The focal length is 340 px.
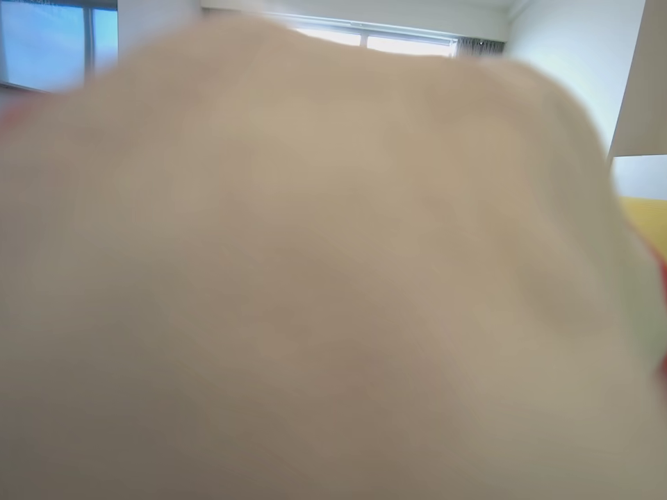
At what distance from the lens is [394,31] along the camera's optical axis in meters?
3.196

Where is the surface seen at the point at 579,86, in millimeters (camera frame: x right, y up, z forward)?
(1457, 969, 1915)

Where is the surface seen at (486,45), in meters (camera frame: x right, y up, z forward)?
(1.446, 1.932, 3.118)

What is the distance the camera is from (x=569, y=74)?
2043 millimetres

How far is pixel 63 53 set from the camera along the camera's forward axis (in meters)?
1.663

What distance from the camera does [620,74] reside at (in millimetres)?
1620

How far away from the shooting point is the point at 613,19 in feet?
5.605

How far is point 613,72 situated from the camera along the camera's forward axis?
1667 mm

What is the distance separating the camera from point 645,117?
1601 mm

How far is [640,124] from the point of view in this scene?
1609 millimetres

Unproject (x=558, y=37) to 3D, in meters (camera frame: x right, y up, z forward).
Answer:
(1.537, 1.459, 2.214)

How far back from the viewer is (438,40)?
3.223m
